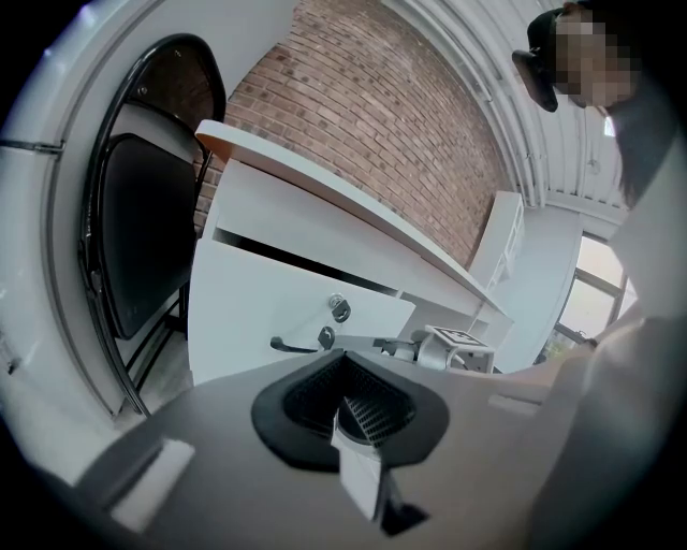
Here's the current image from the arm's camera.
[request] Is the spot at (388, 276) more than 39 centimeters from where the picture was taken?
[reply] no
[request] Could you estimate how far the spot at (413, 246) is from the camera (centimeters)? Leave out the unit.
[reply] 24
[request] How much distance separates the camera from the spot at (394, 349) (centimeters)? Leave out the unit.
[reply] 16
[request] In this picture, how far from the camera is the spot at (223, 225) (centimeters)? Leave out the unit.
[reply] 16
